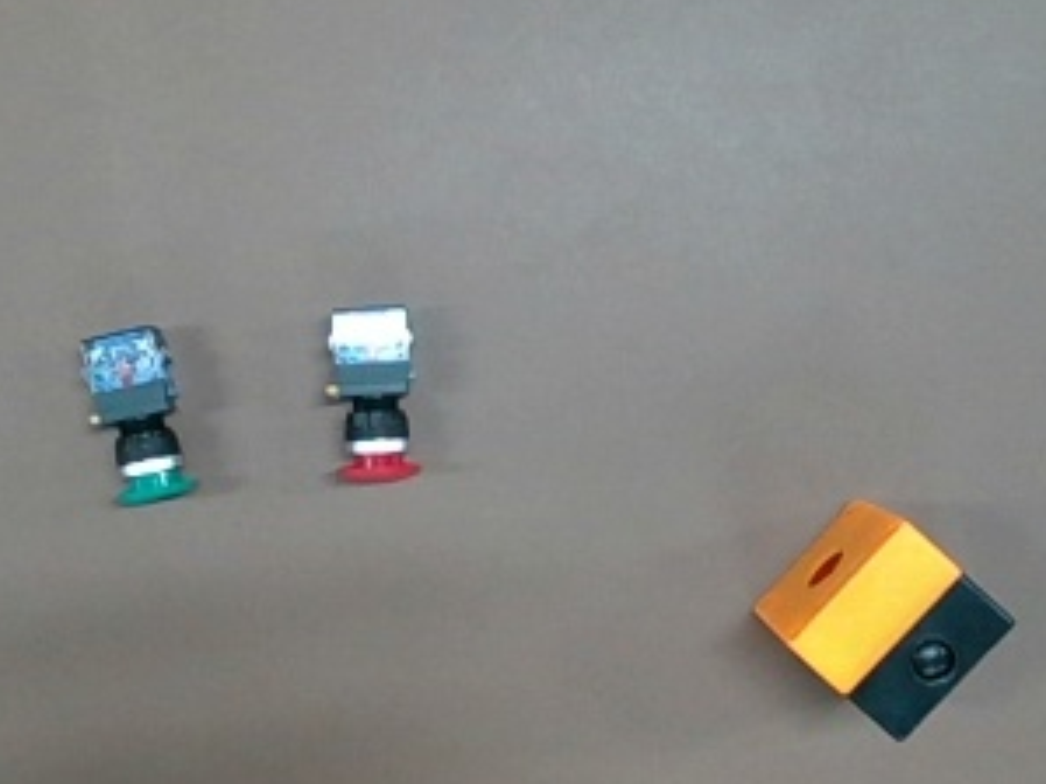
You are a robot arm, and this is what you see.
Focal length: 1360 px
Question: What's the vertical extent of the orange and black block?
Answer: Approx. 0.077 m.

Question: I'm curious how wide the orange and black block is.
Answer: Approx. 0.089 m.

